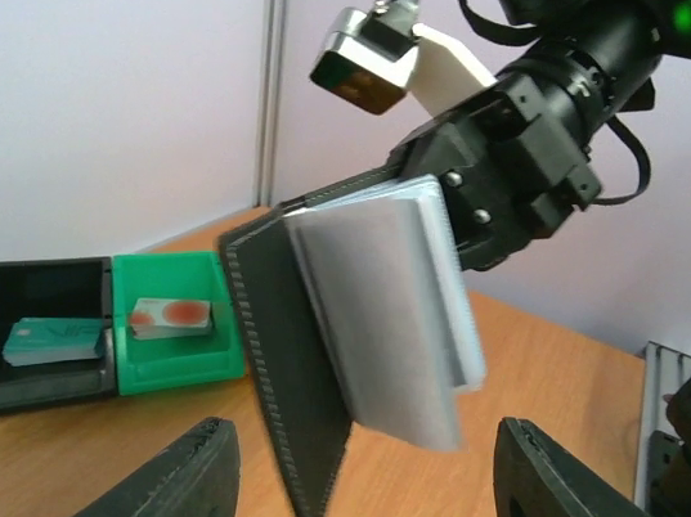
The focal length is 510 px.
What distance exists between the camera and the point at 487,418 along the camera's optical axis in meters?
0.554

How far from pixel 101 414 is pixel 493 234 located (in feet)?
1.438

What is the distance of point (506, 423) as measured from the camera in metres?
0.089

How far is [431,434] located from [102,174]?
659 millimetres

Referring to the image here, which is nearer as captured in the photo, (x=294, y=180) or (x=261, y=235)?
(x=261, y=235)

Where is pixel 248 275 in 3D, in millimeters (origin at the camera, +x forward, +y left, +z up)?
(156, 30, -5)

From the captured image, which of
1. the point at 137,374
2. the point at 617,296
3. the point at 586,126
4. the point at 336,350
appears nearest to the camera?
the point at 336,350

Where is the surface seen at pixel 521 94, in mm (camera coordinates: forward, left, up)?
(195, -69, 64)

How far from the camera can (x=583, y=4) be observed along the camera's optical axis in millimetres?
234

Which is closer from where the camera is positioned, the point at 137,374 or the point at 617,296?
the point at 137,374

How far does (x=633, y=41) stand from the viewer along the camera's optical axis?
237 millimetres

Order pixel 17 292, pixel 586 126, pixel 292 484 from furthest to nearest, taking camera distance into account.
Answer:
1. pixel 17 292
2. pixel 586 126
3. pixel 292 484

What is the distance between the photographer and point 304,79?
0.878 meters

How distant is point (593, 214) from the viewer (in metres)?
0.702

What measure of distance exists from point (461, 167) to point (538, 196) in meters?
0.034

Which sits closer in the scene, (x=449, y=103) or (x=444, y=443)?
(x=444, y=443)

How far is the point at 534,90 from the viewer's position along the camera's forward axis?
0.646 feet

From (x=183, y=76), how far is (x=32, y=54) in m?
0.218

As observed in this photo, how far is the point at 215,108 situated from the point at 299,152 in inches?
6.82

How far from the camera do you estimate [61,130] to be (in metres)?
0.619

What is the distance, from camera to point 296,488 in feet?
0.506

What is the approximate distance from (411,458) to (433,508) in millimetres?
56

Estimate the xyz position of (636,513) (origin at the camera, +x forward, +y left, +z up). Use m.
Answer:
(0.059, -0.036, -0.031)
